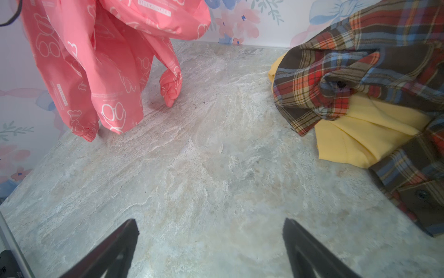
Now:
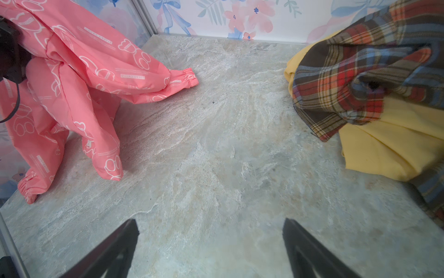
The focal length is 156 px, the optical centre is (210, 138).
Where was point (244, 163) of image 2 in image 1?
[231, 157]
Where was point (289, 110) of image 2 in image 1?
[272, 109]
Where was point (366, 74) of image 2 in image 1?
[330, 74]
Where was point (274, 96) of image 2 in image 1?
[259, 96]
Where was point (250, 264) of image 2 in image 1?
[235, 245]
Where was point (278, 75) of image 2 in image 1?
[263, 77]
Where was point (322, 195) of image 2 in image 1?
[299, 183]
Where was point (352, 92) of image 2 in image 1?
[320, 90]
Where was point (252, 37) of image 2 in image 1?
[241, 42]
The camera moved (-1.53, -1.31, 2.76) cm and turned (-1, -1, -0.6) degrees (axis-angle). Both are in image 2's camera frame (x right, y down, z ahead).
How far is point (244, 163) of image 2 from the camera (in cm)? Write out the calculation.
In image 1: (231, 157)
Lens distortion: small
Corrected for the turn = (231, 157) rotated by (1, 1, 0.6) degrees = (234, 155)
Parallax in x = 234 - 244 = -10 px
Pixels from centre = 234 - 210 = 24 px
Depth = (focal length * move right - pixels from centre * move ahead) / parallax = (156 * (-1.53) - 24 * 2.76) / (-10) = (-238.68 - 66.24) / (-10) = -304.92 / (-10) = 30.5 cm
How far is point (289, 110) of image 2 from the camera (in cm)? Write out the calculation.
In image 1: (272, 109)
Lens distortion: small
Corrected for the turn = (272, 109) rotated by (1, 1, 0.6) degrees = (276, 107)
Parallax in x = 276 - 289 = -13 px
Pixels from centre = 276 - 210 = 66 px
Depth = (focal length * move right - pixels from centre * move ahead) / parallax = (156 * (-1.53) - 66 * 2.76) / (-13) = (-238.68 - 182.16) / (-13) = -420.84 / (-13) = 32.4 cm
